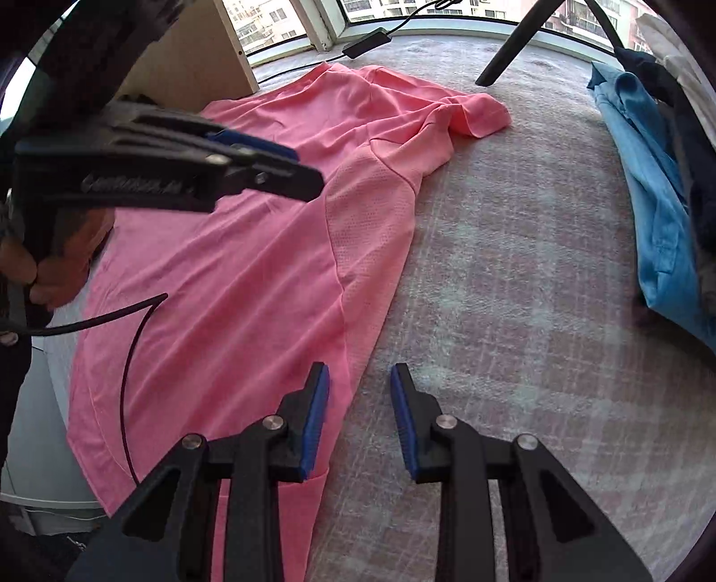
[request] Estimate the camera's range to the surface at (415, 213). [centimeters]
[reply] 14.2cm.
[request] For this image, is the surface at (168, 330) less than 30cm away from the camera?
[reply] Yep.
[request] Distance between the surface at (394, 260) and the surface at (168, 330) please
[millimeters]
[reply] 171mm.
